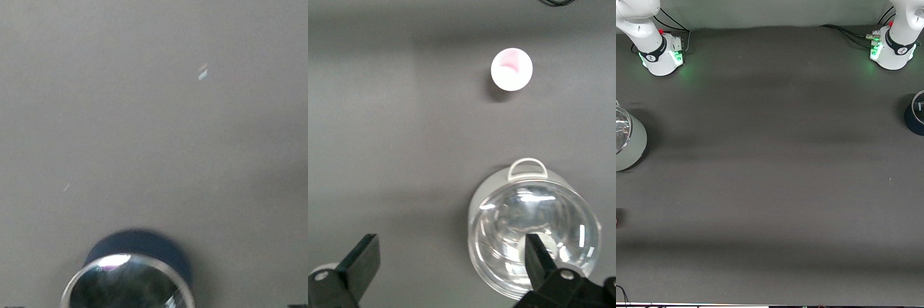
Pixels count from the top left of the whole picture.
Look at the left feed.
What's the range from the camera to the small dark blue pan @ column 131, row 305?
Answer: approx. 564 mm
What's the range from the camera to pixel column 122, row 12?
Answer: approx. 545 mm
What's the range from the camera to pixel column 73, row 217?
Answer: approx. 629 mm
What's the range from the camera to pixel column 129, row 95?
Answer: approx. 573 mm
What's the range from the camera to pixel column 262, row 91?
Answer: approx. 556 mm
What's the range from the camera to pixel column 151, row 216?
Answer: approx. 618 mm
